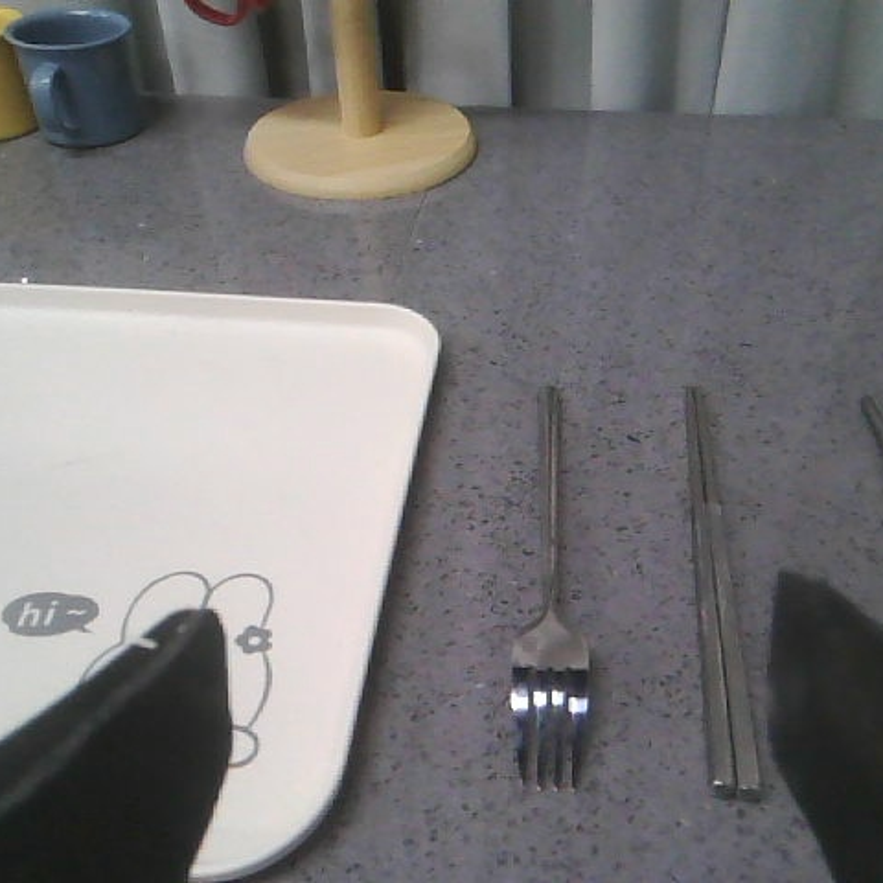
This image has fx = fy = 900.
Which side of the tray at 127,458 would you tap to send it away from the middle of the picture, right or left?
Answer: right
For the longest reach from an image edge to the tray at 127,458, should the arm enter from the left or right edge?
Answer: right
